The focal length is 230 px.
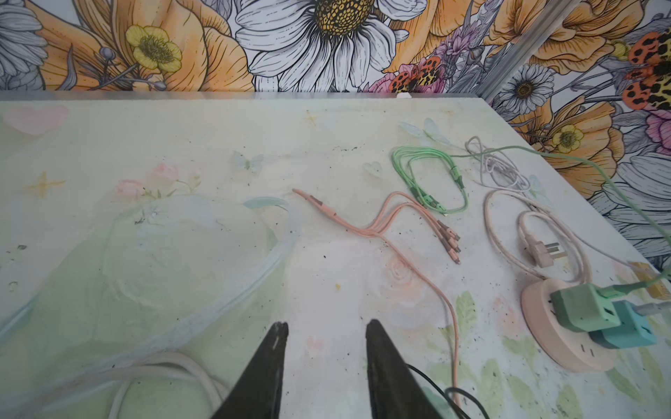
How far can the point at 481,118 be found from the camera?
0.614 meters

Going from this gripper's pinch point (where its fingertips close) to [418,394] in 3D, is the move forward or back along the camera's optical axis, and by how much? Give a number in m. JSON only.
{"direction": "back", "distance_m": 0.033}

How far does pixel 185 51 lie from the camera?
34.2cm

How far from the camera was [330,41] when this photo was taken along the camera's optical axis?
1.373 ft

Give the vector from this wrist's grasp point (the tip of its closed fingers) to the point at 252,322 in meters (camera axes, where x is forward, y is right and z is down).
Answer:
(0.125, -0.068, 0.054)

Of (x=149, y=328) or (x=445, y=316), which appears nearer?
(x=149, y=328)

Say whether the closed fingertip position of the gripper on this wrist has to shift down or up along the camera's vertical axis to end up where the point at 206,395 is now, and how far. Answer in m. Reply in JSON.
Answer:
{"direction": "down", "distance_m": 0.091}

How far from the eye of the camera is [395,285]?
0.929 feet

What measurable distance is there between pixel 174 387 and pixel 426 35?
2.119 feet

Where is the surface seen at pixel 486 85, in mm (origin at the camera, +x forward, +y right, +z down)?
(719, 490, -333)

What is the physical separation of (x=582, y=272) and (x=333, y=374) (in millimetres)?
460

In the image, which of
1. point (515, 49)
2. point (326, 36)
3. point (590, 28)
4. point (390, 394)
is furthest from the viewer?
point (515, 49)

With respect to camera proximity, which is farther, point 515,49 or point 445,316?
point 515,49

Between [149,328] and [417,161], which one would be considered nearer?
[149,328]

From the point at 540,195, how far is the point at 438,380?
45.8 cm

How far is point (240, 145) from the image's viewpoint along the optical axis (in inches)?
13.02

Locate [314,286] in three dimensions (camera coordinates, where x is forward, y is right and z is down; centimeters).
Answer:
(25.4, -1.4, 8.5)

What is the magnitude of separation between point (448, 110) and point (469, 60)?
0.514 feet

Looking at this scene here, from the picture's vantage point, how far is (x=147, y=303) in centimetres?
20.4

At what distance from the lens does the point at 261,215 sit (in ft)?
0.921

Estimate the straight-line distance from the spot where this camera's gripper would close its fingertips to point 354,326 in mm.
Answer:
168

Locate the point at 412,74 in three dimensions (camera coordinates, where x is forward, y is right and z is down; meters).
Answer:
(0.569, 0.206, -0.287)

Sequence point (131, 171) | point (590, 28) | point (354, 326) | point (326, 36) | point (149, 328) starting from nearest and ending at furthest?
point (149, 328) < point (354, 326) < point (131, 171) < point (326, 36) < point (590, 28)

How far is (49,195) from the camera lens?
227 mm

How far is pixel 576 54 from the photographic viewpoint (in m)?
0.569

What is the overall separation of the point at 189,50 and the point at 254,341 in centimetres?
37.4

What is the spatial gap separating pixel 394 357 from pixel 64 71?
18.62 inches
